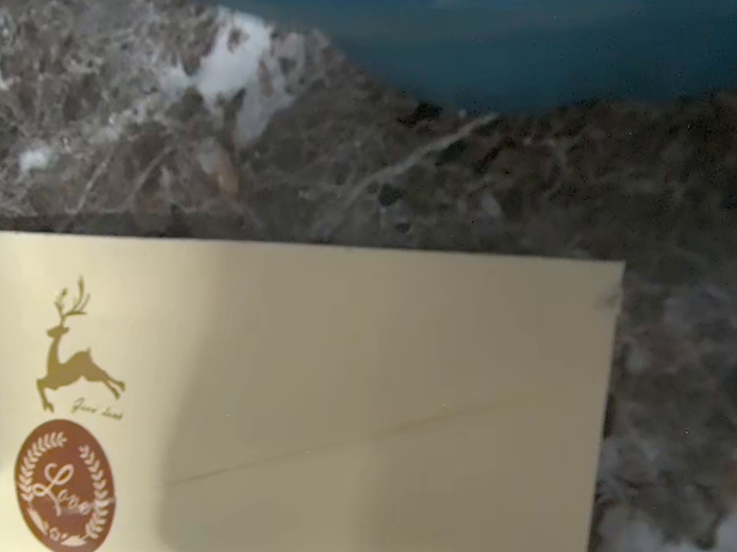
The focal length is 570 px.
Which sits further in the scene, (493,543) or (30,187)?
(30,187)

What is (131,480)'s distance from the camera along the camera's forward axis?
0.123 m

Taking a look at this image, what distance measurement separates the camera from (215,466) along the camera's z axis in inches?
4.61

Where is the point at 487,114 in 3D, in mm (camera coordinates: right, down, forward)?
(20, -24, 104)

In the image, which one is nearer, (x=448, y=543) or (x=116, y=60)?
(x=448, y=543)

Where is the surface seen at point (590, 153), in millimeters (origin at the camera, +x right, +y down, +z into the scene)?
(35, -17, 98)

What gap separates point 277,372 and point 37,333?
0.064 m

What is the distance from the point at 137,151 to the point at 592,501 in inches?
4.32

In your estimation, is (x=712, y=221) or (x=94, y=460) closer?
(x=712, y=221)

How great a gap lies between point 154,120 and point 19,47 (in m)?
0.041

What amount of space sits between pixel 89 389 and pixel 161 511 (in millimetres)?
31

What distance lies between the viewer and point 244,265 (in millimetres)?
117

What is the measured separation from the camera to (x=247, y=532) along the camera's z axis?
11.4 centimetres

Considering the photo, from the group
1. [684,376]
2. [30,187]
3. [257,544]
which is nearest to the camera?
[684,376]

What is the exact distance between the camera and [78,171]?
130mm

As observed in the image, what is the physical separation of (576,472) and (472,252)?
0.128 feet

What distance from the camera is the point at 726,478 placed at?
0.090 metres

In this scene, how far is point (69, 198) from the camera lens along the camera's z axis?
0.428ft

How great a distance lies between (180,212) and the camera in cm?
12.2

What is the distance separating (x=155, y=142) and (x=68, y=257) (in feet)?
0.108

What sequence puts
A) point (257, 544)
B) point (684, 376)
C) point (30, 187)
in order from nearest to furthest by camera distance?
point (684, 376) → point (257, 544) → point (30, 187)

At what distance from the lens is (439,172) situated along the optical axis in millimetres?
105

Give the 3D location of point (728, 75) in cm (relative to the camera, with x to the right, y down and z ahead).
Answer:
(4.9, -2.5, 8.6)
